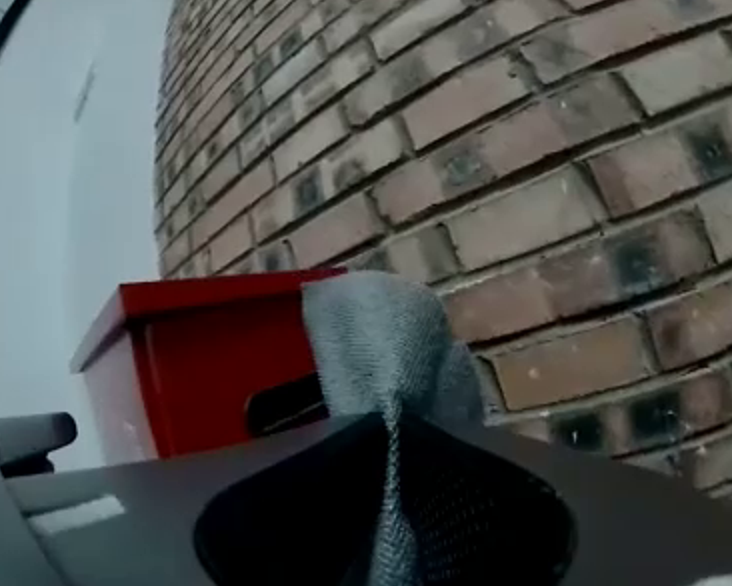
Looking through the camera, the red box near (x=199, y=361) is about 161 mm away.
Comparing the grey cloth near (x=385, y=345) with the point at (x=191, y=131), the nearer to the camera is the grey cloth near (x=385, y=345).
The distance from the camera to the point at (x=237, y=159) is 414 mm.
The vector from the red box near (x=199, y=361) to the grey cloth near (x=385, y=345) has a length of 110 mm.
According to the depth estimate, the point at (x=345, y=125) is 300 mm from the camera.
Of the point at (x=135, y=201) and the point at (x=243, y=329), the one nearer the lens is the point at (x=243, y=329).
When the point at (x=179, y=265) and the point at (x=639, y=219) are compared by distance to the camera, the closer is the point at (x=639, y=219).
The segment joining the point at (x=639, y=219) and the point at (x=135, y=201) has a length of 868 mm.
